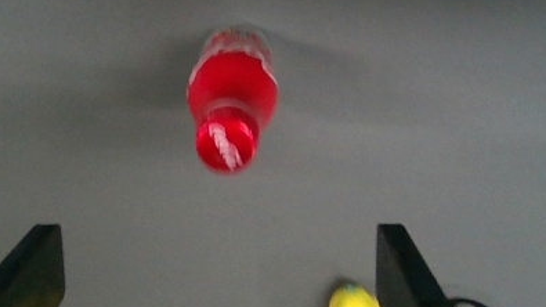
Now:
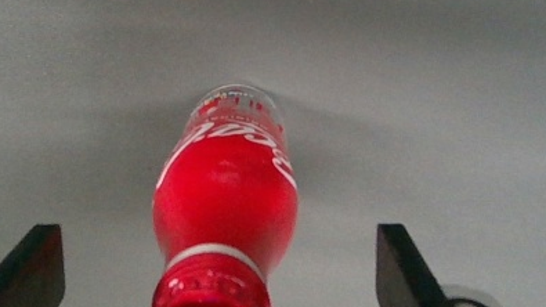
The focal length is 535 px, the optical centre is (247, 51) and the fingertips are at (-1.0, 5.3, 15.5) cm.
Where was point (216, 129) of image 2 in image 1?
[227, 47]
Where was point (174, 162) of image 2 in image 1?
[199, 69]
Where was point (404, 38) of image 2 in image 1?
out of view
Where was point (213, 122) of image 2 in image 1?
[224, 44]
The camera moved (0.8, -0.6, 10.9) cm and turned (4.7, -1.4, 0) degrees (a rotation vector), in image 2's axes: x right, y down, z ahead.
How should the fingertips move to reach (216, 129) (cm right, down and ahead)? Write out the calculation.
Same point in image 1: (227, 47)
Lens distortion: small
Corrected for the turn = (227, 47) rotated by (-4.7, 1.4, 0) degrees = (240, 91)
Parallax in y = 91 − 129 = -38 px
Pixels from centre = 91 − 51 = 40 px
Depth = (focal length × move down − pixels from centre × move ahead) ÷ parallax = (535 × (-0.6) − 40 × 10.9) ÷ (-38) = (-321 − 436) ÷ (-38) = -757 ÷ (-38) = 19.9 cm
Right of the camera = (x − centre x) × depth ÷ focal length = (216 − 247) × 19.9 ÷ 535 = -1.2 cm
Down from the camera = (y − centre y) × depth ÷ focal length = (129 − 51) × 19.9 ÷ 535 = 2.9 cm
Offset = (right, down, depth) − fingertips = (-1.2, 2.9, 19.9) − (-1.0, 5.3, 15.5) = (-0.2, -2.4, 4.4) cm
Is that point where the fingertips would close? no
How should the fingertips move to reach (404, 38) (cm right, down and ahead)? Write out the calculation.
Same point in image 1: out of view, so can't triangulate
Depth by eye ≈ 29.3 cm
Right of the camera = (x − centre x) × depth ÷ focal length = (404 − 247) × 29.3 ÷ 535 = 8.6 cm
Down from the camera = (y − centre y) × depth ÷ focal length = (38 − 51) × 29.3 ÷ 535 = -0.7 cm
Offset = (right, down, depth) − fingertips = (8.6, -0.7, 29.3) − (-1.0, 5.3, 15.5) = (9.6, -6.0, 13.8) cm
Is that point where the fingertips would close? no
